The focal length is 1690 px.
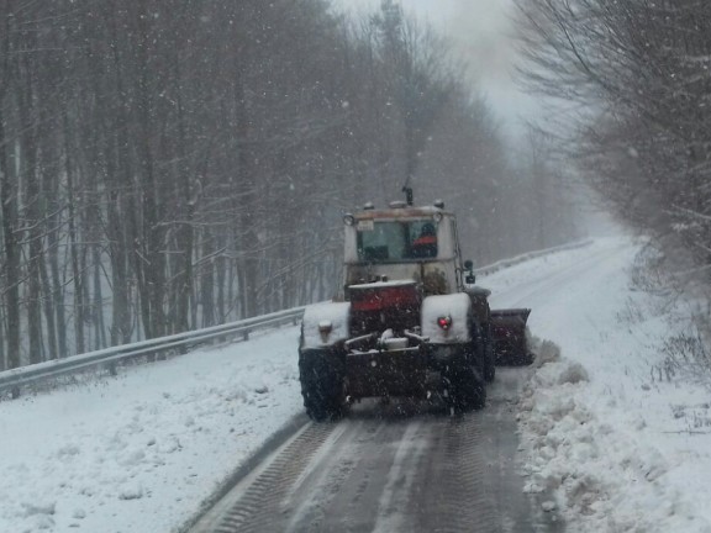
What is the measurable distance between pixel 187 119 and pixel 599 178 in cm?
1116

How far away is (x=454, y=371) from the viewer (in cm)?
1950

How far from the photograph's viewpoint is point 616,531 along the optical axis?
10837 millimetres

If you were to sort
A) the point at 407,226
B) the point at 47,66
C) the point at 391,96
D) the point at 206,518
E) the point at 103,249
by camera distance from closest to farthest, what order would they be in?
the point at 206,518, the point at 407,226, the point at 47,66, the point at 103,249, the point at 391,96

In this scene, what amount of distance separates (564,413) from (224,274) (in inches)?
1957

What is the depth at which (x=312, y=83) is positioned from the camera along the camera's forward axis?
60.4 meters

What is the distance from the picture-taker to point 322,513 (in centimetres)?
1280

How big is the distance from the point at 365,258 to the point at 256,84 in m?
31.1

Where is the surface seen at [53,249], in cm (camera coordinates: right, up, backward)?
(-967, 53, -5427)

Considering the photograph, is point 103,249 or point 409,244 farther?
point 103,249

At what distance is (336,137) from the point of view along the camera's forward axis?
6366cm

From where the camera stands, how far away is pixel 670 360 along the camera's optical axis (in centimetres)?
2108

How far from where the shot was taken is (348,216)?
21.7 meters

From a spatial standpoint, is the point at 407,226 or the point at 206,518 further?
the point at 407,226

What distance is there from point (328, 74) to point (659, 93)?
4037 cm

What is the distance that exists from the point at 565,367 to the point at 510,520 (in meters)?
10.3

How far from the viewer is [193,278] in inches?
1933

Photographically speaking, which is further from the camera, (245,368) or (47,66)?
(47,66)

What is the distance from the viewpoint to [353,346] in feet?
64.6

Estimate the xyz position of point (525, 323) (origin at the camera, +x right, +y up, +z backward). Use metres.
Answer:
(2.65, -0.89, -26.39)

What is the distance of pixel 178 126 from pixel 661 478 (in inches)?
1341

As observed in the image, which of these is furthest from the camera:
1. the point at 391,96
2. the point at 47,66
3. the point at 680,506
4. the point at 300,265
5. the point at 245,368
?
the point at 391,96

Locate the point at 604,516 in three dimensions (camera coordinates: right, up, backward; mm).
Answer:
(1698, -1707, -11564)
